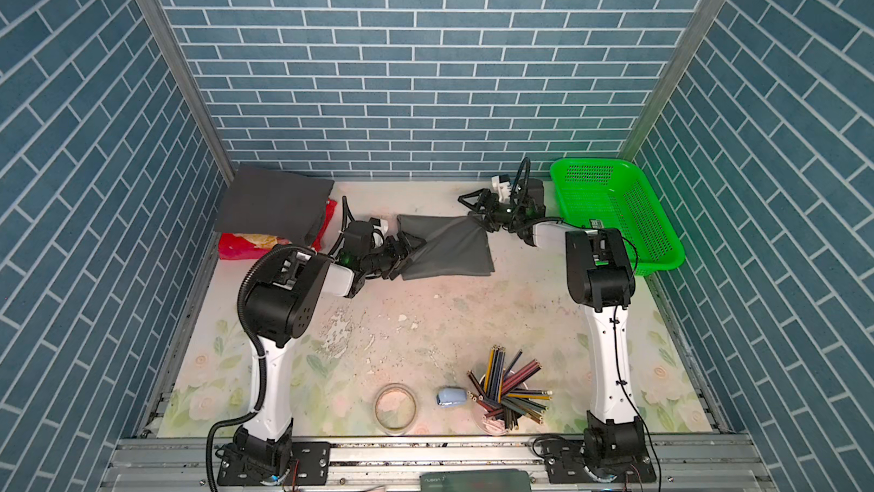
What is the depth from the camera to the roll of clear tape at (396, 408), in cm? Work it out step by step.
Edges: (373, 408), (418, 408)
Physical size ≈ 9.1 cm
Size in pixels = 418 − 373 = 45 px
Focal length ≈ 400 px
Distance from the camera = focal length × physical size ÷ size in pixels = 400 × 9.1 ÷ 45 = 80.9 cm
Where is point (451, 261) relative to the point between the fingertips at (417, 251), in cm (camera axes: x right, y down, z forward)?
8.7, 2.5, 1.5
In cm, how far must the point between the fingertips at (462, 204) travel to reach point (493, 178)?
11.1
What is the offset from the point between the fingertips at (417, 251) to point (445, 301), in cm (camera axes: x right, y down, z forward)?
6.8, 11.8, -3.4
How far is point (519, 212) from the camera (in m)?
0.954
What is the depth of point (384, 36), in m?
0.923
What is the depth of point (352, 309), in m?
0.965
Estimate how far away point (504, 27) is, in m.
0.912
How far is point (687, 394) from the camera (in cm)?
84.8
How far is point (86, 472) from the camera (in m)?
0.702
